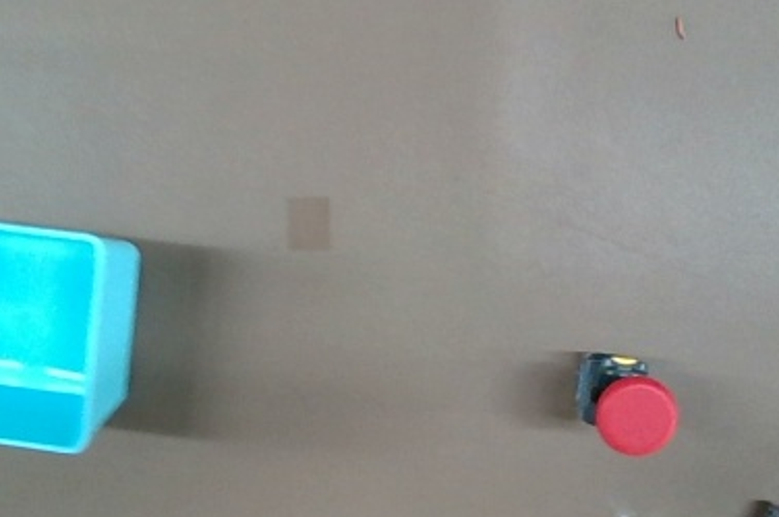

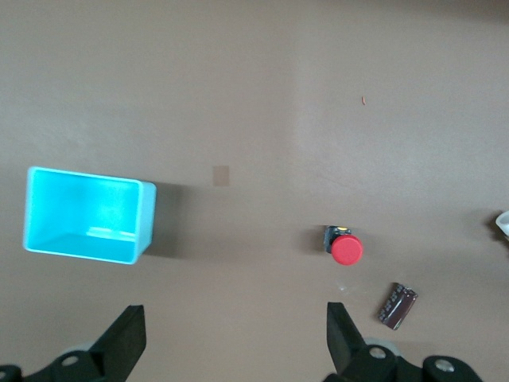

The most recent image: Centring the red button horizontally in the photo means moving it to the left.
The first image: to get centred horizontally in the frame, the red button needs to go left.
